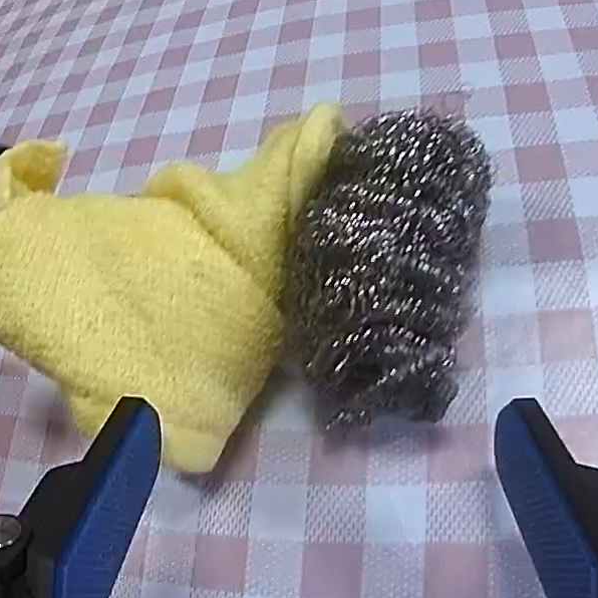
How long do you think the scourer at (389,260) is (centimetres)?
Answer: Approximately 8 centimetres.
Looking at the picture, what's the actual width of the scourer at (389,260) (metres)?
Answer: My estimate is 0.04 metres.
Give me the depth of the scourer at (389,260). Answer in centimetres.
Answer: Approximately 13 centimetres.
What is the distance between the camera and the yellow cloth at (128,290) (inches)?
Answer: Roughly 5 inches.
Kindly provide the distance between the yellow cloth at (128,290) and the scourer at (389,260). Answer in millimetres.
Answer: Estimated: 59 millimetres.
